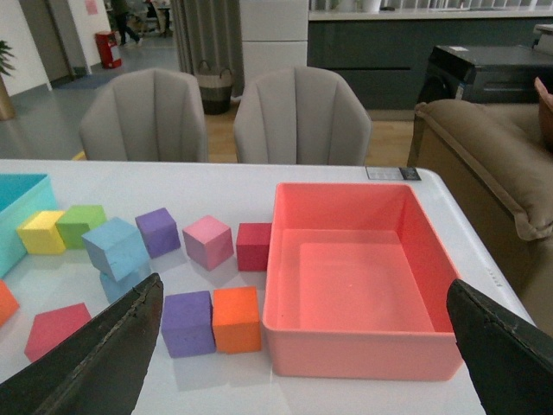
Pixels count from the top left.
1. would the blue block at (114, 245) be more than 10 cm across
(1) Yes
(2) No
(2) No
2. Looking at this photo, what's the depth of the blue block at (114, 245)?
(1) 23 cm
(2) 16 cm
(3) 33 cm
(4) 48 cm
(4) 48 cm
